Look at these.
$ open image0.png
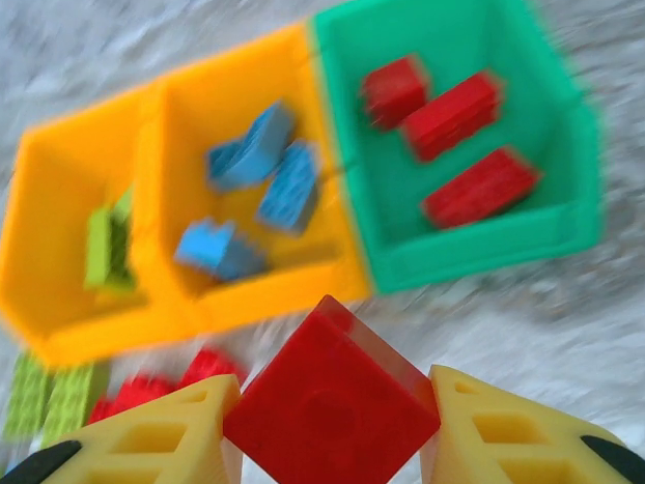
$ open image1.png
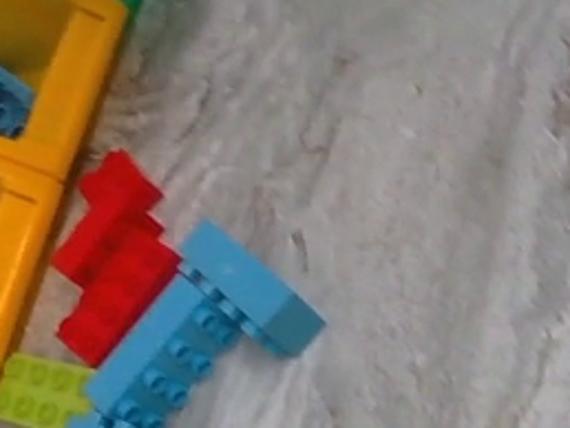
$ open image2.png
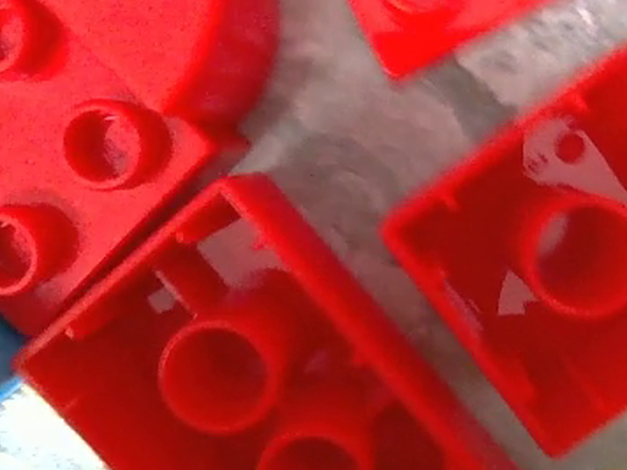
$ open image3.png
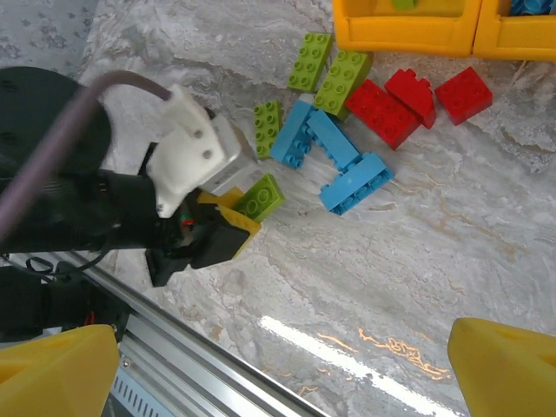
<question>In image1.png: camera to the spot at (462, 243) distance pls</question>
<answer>0.344 meters</answer>
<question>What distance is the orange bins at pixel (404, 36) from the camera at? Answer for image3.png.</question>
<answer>0.285 meters</answer>
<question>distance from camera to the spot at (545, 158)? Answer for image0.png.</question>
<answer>0.224 meters</answer>
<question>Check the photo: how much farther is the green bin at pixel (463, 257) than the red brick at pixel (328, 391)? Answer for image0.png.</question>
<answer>0.139 meters</answer>
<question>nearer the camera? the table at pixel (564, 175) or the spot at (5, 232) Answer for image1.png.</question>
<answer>the table at pixel (564, 175)</answer>
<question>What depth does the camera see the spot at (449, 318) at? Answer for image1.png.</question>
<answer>0.330 meters</answer>
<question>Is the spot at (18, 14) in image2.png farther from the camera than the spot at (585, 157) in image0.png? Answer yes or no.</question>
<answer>no</answer>
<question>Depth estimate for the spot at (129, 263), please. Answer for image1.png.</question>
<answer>0.397 meters</answer>
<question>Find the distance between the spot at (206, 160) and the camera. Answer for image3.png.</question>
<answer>0.215 meters</answer>
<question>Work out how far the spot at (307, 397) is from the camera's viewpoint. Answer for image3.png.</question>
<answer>0.320 meters</answer>
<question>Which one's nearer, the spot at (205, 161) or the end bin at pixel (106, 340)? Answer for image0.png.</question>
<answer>the end bin at pixel (106, 340)</answer>
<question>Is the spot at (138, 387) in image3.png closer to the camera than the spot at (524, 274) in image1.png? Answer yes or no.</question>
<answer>no</answer>
